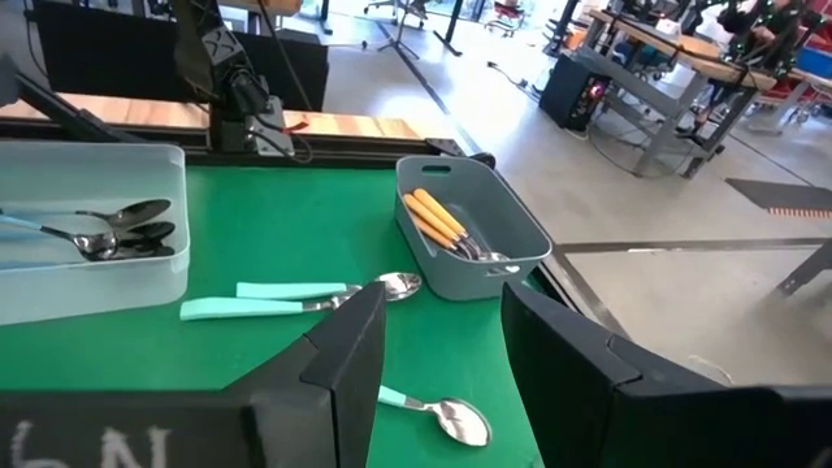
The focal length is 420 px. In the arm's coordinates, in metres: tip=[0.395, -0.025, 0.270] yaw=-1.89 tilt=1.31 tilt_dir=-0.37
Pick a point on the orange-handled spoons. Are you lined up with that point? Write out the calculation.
Orange-handled spoons: at (442, 217)
Where the gripper would land if it went straight down: below the picture
Error right in the picture ≈ 0.074 m
Error up in the picture ≈ 0.379 m
Picture right, in the arm's axes = (cos(yaw), sin(yaw)) = (cos(-1.89), sin(-1.89)) = (-0.314, -0.949)
Picture up, in the arm's axes = (-sin(yaw), cos(yaw)) = (0.949, -0.314)
Move = error right · picture right + error up · picture up = 0.074 · (-0.314, -0.949) + 0.379 · (0.949, -0.314) = (0.336, -0.189) m
Goal = tip + move = (0.395, -0.025) + (0.336, -0.189) = (0.731, -0.214) m
Distance to move = √(0.336² + (-0.189)²) = 0.386 m
Lined up (within 0.02 m)? 0.386 ≥ 0.02, so no
